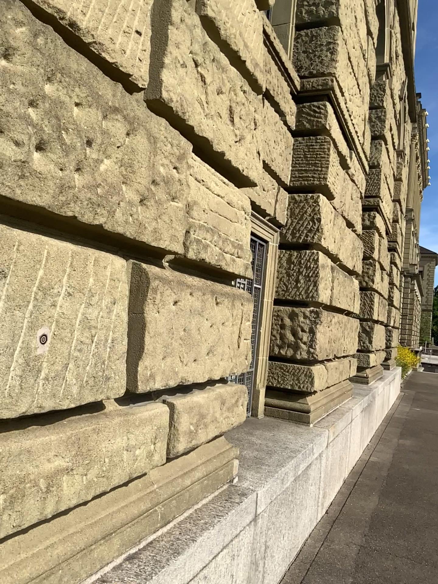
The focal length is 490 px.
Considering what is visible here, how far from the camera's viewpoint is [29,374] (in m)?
1.18

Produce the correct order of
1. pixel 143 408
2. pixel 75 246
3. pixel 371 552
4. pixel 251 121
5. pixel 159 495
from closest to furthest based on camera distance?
pixel 75 246 → pixel 143 408 → pixel 159 495 → pixel 251 121 → pixel 371 552

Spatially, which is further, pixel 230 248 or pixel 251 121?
pixel 251 121

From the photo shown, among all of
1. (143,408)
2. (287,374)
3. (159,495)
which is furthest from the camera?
(287,374)

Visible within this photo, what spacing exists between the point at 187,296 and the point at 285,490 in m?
1.66

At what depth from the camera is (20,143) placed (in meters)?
1.12

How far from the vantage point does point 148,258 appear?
1.81 m

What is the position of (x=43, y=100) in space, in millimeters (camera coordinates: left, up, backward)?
(422, 448, -1177)

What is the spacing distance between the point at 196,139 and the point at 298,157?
2.47 meters

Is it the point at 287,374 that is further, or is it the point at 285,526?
the point at 287,374

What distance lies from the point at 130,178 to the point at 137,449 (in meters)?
0.89

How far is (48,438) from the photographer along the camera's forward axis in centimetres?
125

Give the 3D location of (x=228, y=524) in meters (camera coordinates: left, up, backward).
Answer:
(-0.04, -1.04, -2.12)

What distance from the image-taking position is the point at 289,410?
4.18 metres

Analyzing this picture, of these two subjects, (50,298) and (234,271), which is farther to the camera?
(234,271)

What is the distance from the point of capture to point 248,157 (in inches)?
99.8

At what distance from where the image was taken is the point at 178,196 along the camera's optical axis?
6.09ft

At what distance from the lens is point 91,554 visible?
146cm

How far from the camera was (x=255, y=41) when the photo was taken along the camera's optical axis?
8.61 feet

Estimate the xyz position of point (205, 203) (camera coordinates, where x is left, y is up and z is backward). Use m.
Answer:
(0.06, 0.36, -2.10)

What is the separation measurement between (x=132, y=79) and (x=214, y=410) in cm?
145

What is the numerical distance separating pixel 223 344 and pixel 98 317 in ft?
3.07

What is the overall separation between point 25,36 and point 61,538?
1.31 m
